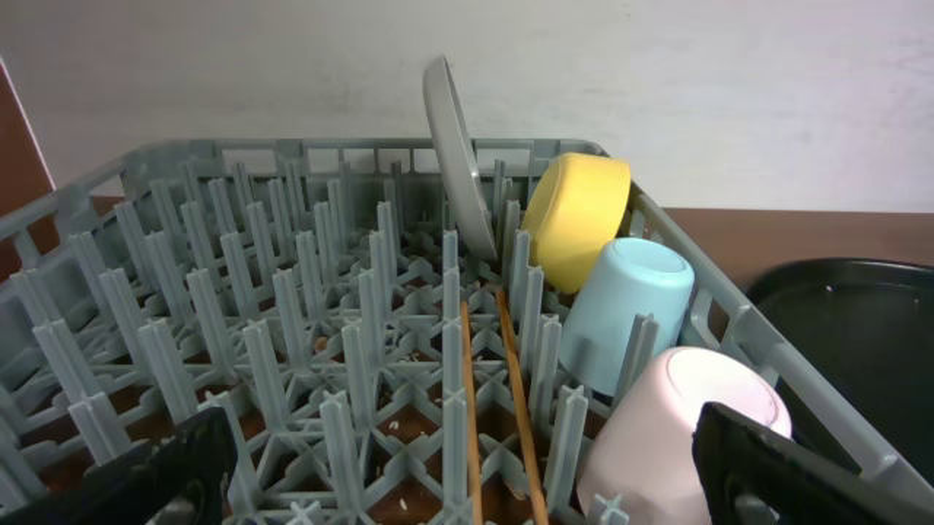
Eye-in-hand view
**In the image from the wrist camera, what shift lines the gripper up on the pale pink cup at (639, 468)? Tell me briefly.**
Adjust 7.3 cm right and 9.2 cm down.

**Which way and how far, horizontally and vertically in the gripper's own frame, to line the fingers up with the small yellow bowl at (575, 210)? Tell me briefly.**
Shift 7.7 cm right and 4.4 cm down.

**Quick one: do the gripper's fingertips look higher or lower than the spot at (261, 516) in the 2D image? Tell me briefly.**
The gripper's fingertips are higher in the 2D image.

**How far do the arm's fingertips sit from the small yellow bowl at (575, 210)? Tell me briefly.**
26.9 cm.

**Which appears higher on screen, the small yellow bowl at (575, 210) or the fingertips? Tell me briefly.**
The small yellow bowl at (575, 210) is higher in the shot.

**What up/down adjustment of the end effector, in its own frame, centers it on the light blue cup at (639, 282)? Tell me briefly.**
It's 5.8 cm down in the gripper's frame.

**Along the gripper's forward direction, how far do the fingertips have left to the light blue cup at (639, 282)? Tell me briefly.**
Roughly 17.1 cm ahead of the tips.

